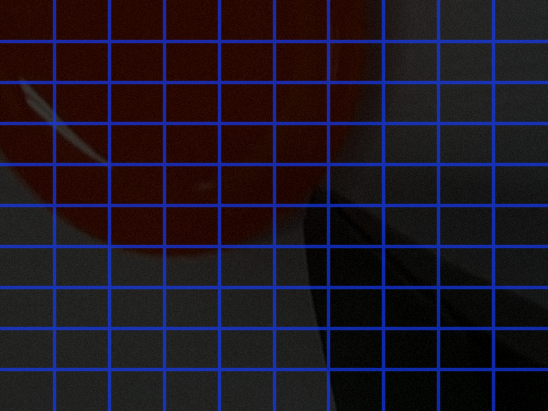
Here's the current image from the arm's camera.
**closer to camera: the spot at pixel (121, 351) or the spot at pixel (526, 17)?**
the spot at pixel (526, 17)

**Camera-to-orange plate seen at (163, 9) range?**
253mm

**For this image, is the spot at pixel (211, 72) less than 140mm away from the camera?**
no

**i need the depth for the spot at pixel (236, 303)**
287mm

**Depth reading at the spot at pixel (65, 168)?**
283mm

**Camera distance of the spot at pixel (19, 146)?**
285mm

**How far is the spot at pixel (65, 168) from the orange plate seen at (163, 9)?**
69mm

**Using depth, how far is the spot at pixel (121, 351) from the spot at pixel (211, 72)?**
122mm

